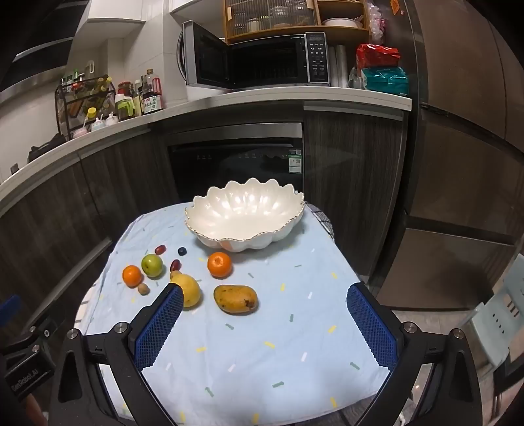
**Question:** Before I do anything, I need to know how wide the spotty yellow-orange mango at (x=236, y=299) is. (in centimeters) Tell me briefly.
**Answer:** The breadth of the spotty yellow-orange mango at (x=236, y=299) is about 4.8 centimeters.

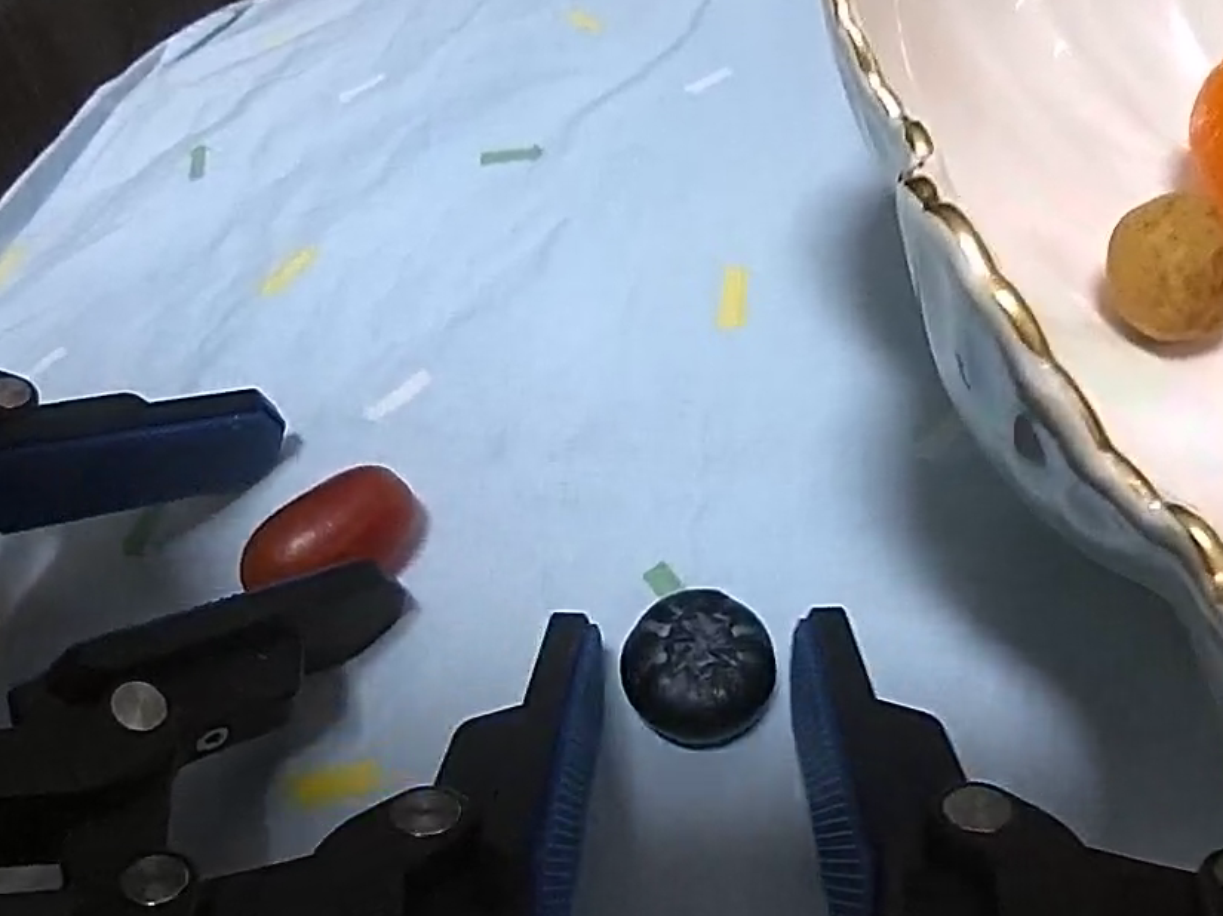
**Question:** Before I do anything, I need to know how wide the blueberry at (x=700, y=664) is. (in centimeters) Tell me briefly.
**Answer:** The breadth of the blueberry at (x=700, y=664) is about 2.1 centimeters.

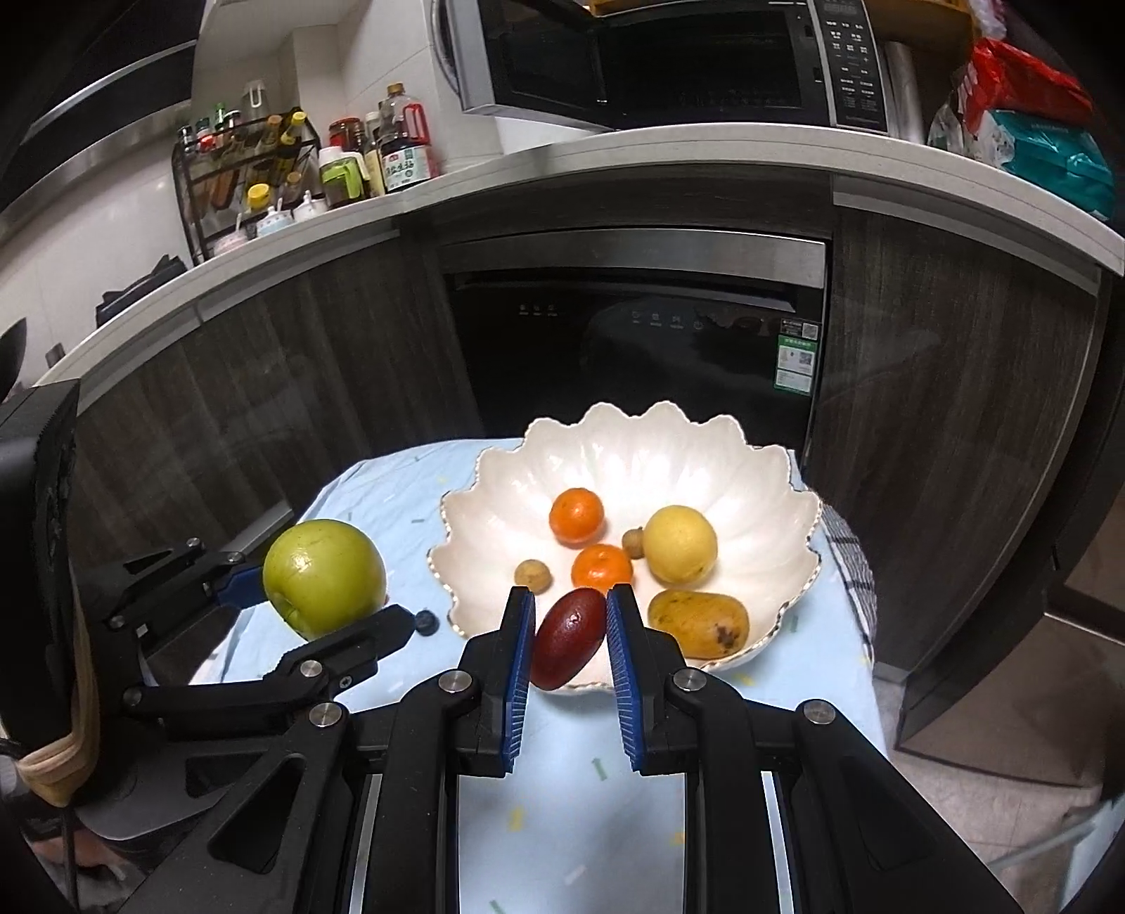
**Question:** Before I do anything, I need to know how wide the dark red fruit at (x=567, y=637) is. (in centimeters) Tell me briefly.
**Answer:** The breadth of the dark red fruit at (x=567, y=637) is about 1.8 centimeters.

